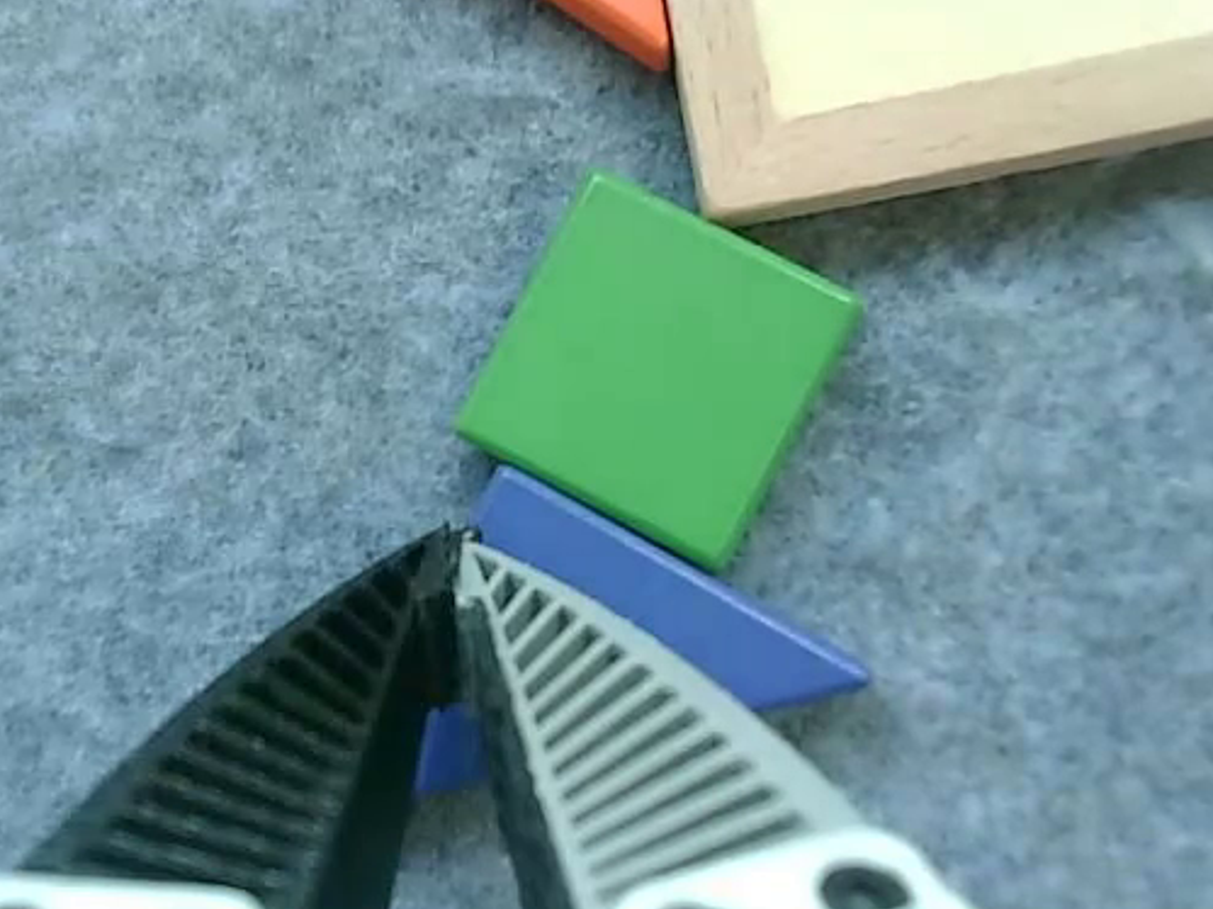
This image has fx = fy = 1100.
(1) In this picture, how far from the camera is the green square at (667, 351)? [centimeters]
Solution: About 12.5 cm.
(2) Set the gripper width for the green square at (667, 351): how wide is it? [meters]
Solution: Best guess: 0.035 m.
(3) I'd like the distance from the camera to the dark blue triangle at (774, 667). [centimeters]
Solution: About 12.1 cm.
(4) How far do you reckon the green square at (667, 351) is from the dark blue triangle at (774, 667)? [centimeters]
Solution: 3.7 cm or so.
